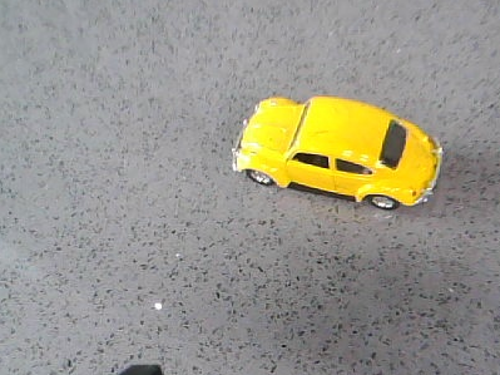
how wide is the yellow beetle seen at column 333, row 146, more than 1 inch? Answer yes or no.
Yes.

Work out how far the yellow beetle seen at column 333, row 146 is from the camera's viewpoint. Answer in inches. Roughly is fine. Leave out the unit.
12

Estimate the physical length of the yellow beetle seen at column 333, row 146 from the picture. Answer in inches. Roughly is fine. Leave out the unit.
4

